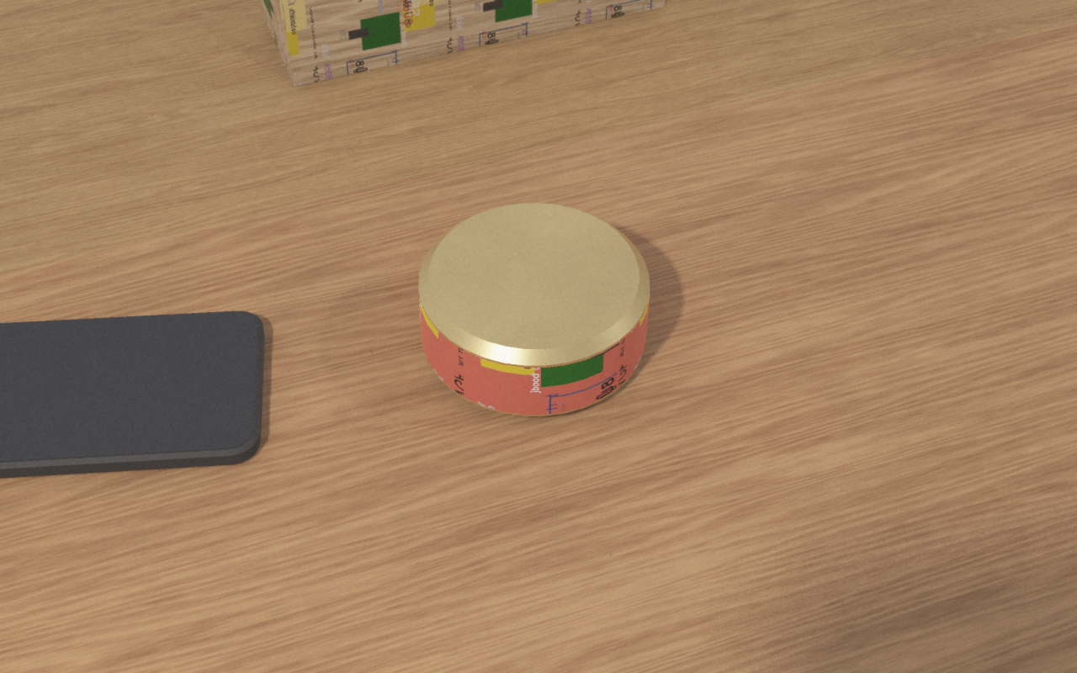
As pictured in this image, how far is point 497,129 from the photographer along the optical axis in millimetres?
1822

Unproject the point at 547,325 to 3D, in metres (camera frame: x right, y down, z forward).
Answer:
(0.003, -0.004, 0.581)

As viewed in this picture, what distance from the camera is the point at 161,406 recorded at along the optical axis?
1.928 feet

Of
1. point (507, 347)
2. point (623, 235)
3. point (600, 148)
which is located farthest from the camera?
point (600, 148)

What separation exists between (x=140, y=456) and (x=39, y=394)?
5.0 cm

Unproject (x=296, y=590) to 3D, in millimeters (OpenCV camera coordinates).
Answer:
(-80, 84, 543)

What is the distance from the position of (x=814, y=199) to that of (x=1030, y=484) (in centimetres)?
16.1

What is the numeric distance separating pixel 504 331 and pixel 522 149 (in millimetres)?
1237

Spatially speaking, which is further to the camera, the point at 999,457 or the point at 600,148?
the point at 600,148

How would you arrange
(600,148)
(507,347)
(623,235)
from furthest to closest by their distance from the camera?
(600,148) → (623,235) → (507,347)

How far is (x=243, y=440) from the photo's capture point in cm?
57.7

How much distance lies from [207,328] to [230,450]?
6.1 centimetres

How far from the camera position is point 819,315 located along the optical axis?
2.083ft

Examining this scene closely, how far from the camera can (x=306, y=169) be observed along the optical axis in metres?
1.77

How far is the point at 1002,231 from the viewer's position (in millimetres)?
669

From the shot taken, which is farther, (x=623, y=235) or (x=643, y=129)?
(x=643, y=129)

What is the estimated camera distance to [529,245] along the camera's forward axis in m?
0.61

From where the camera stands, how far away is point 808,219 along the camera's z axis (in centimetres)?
67.3

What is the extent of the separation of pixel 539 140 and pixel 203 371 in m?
1.24

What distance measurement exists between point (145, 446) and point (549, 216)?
0.560ft

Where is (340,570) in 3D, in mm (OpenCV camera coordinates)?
(-66, 78, 549)

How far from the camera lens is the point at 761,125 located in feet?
2.35
